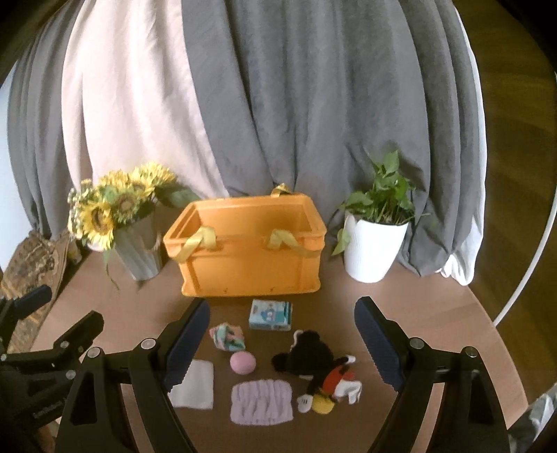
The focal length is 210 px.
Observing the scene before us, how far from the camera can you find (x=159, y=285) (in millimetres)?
443

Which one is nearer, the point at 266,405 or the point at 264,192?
the point at 266,405

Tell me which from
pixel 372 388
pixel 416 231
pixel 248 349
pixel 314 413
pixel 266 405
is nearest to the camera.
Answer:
pixel 266 405

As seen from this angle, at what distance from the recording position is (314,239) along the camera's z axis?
0.355 meters

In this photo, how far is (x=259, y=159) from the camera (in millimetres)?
458

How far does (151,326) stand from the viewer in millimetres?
340

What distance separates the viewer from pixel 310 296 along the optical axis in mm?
422

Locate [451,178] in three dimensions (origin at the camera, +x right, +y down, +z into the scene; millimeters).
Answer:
(339, -123, 318)

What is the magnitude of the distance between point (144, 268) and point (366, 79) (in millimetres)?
668

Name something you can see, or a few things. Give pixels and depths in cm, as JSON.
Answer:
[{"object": "desk", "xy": [435, 313], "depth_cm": 35.1}, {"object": "white folded cloth", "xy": [194, 383], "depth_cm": 25.1}, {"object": "white plant pot", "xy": [373, 247], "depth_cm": 38.8}, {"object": "sunflower vase", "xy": [137, 251], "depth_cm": 40.1}]

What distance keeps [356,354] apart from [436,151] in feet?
1.396

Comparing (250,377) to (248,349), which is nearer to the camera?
(250,377)

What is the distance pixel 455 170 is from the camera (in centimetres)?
30.4

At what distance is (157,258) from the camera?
463 mm

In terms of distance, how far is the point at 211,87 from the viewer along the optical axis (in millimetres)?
366

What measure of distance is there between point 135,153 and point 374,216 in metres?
0.585

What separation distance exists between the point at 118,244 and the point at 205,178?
10.52 inches

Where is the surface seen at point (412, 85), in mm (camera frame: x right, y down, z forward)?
(261, -309, 286)
